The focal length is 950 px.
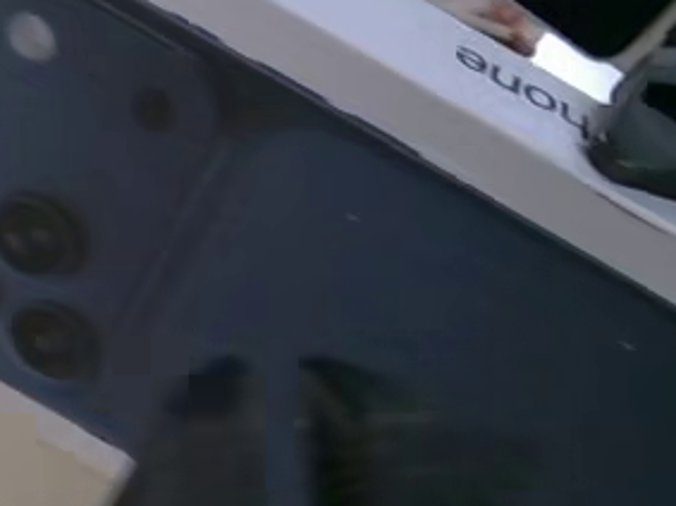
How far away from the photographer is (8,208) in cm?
13.6

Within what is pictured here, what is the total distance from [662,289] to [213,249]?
59mm

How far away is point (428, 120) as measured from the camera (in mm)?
120

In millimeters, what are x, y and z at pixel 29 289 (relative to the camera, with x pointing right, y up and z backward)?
(-48, -6, -142)

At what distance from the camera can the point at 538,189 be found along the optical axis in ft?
0.407

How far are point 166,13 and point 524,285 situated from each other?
0.192 ft

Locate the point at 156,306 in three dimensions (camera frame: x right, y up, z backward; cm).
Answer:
(-2.7, -0.8, -13.9)

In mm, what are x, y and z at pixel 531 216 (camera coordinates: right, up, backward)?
(24, 5, -125)

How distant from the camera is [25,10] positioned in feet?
0.397

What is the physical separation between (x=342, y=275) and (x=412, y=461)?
0.060 meters

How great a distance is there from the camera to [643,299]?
0.427ft

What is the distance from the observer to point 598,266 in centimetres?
12.8

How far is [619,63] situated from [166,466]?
17.3cm

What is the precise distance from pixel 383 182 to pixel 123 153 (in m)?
0.035

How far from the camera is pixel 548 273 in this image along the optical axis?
0.129 m

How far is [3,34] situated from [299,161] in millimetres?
43

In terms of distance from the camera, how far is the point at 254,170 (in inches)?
4.92

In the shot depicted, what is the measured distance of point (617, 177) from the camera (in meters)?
0.129
